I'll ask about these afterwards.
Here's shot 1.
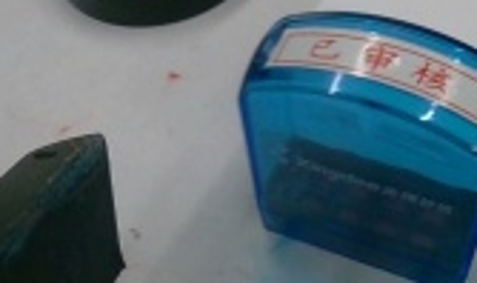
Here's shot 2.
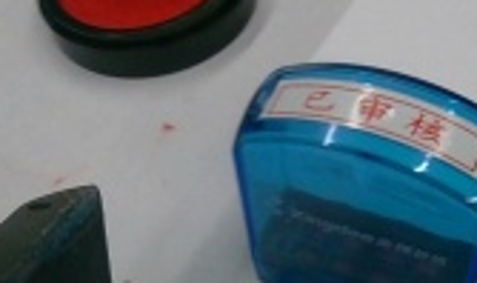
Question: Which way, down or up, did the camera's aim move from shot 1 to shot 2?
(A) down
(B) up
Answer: B

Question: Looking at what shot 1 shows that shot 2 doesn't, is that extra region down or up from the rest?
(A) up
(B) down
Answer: B

